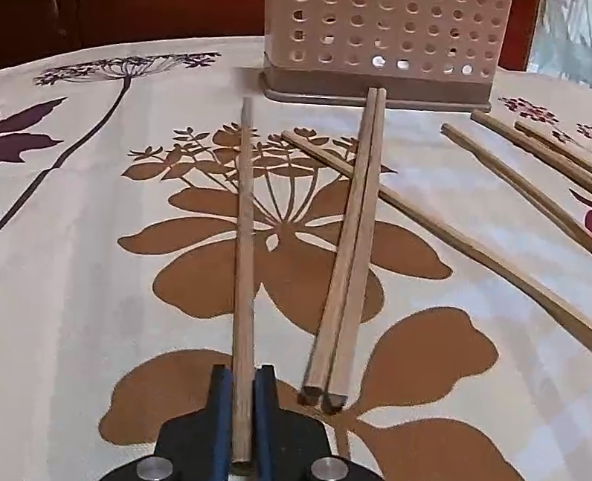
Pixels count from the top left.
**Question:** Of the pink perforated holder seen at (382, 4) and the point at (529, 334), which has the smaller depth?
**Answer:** The point at (529, 334)

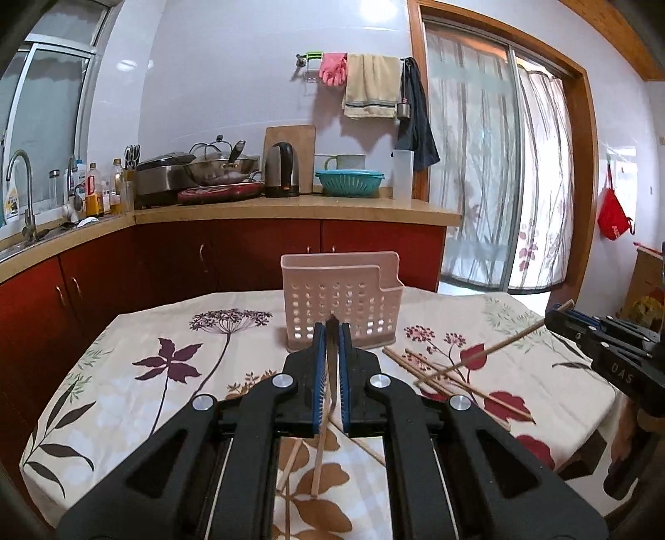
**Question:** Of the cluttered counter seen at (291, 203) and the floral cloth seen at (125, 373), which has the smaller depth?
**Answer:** The floral cloth

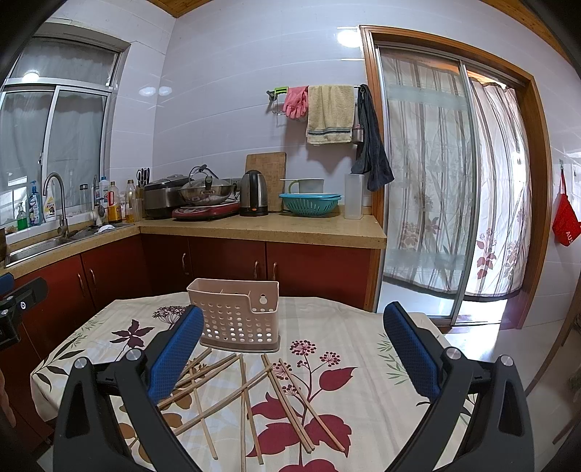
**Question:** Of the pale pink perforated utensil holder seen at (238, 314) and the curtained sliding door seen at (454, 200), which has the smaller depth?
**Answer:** The pale pink perforated utensil holder

